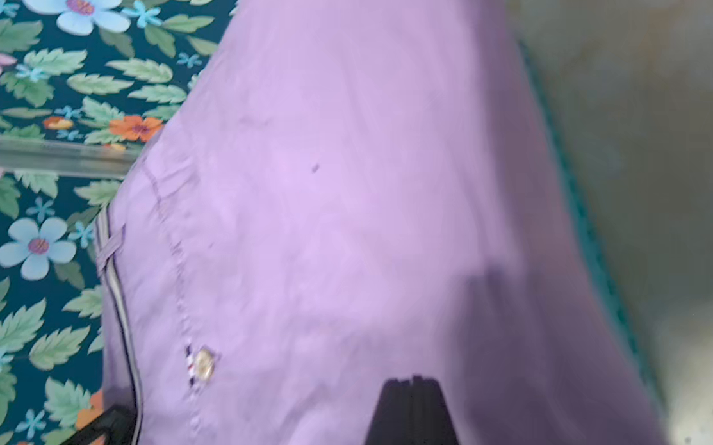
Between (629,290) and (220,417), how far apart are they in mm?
185

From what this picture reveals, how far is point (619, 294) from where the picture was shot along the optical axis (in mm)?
188

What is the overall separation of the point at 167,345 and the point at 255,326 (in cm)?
9.5

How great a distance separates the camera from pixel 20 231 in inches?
27.21

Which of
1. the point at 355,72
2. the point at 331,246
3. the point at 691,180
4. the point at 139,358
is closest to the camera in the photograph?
the point at 355,72

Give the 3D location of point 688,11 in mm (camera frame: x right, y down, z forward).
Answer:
(141, -83, 162)

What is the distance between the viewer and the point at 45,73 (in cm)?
54.4

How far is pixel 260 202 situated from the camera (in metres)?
0.174

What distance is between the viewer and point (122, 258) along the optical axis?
0.294 m

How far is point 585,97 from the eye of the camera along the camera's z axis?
19.7 centimetres

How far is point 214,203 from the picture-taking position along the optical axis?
0.680 feet

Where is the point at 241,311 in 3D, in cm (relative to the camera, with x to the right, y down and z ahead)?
(-4.7, 3.3, 19.1)

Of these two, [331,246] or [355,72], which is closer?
[355,72]

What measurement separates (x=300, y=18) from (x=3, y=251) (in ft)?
2.423

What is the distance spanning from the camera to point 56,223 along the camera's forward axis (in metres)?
0.716

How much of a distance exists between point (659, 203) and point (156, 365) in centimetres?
26.7

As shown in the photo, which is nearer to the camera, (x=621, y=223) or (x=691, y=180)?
(x=691, y=180)

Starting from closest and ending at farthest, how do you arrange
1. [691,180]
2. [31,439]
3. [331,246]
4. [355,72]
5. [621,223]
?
[355,72], [331,246], [691,180], [621,223], [31,439]

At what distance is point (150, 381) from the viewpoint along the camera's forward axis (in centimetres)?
26.9

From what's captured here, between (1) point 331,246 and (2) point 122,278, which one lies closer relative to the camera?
(1) point 331,246

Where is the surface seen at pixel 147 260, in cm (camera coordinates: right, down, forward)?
(-12.1, 1.9, 26.8)

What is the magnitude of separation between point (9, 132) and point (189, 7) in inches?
15.43

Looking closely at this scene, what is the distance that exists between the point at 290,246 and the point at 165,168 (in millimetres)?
126
